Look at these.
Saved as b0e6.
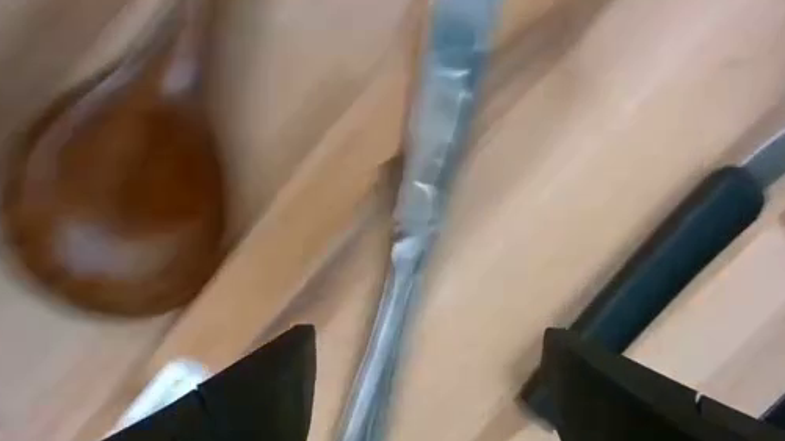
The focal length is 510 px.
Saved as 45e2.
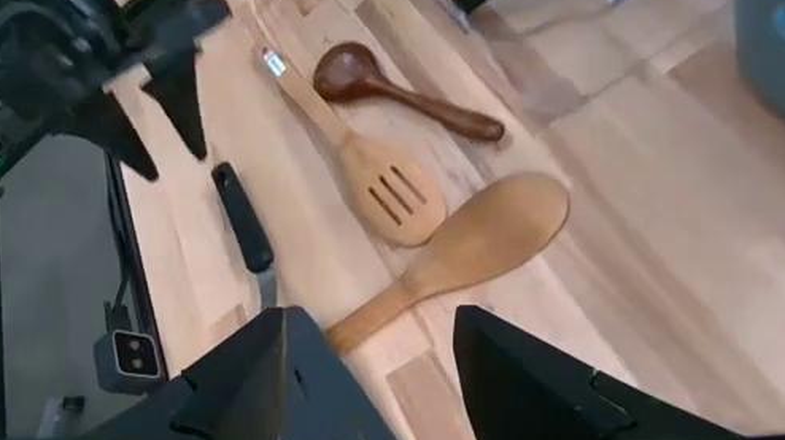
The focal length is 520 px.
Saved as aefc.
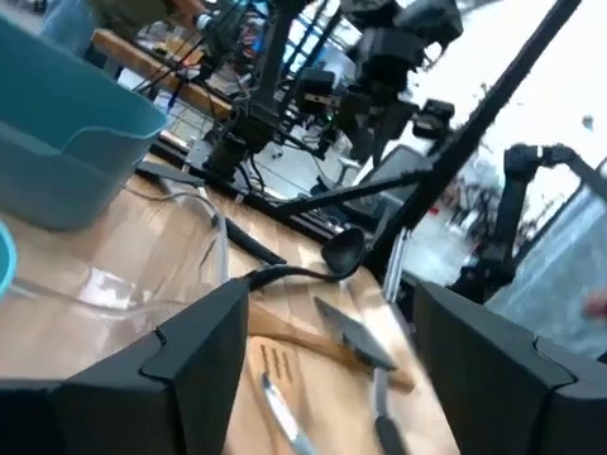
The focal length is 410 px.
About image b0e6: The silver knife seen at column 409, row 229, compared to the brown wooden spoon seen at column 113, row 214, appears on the right side in the image.
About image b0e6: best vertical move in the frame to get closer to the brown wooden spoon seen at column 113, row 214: up
